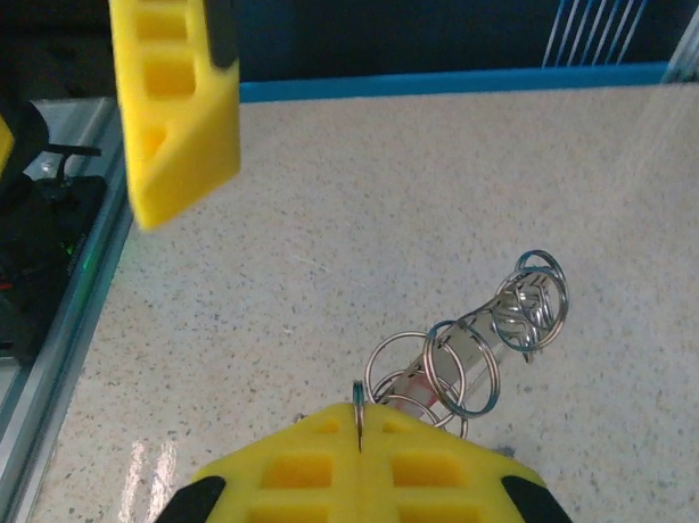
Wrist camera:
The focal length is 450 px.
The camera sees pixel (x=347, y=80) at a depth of 60.2 cm.
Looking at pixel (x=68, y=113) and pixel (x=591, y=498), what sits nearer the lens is pixel (x=591, y=498).
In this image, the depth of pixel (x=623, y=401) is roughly 28.3 cm.
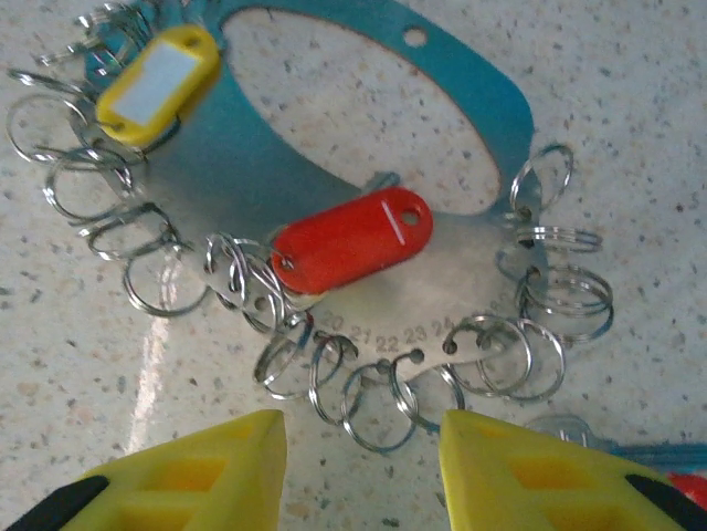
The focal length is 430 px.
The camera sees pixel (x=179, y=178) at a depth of 13.8 cm.
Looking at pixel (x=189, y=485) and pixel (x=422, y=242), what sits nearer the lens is pixel (x=189, y=485).
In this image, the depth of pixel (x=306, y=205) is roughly 13.5 cm.
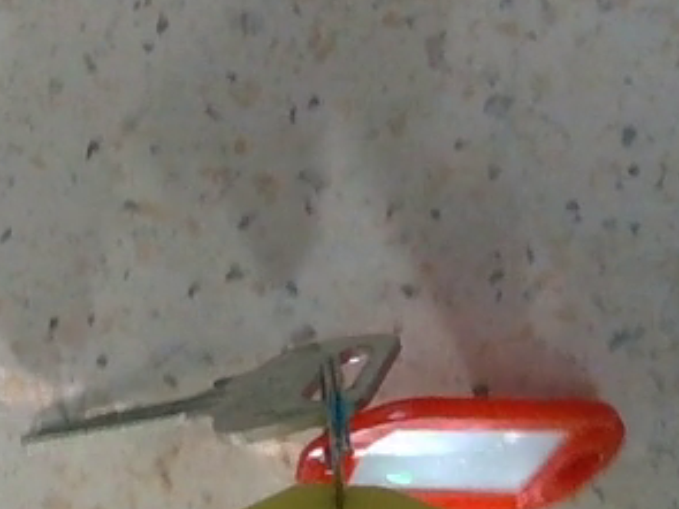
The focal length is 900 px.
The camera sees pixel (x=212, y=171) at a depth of 11.9 cm.
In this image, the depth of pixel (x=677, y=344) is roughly 12.5 cm.
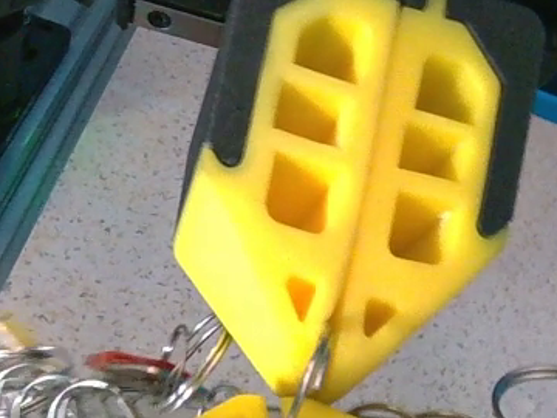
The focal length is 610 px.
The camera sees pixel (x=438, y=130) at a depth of 9.6 cm.
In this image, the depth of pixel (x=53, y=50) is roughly 40.6 cm.
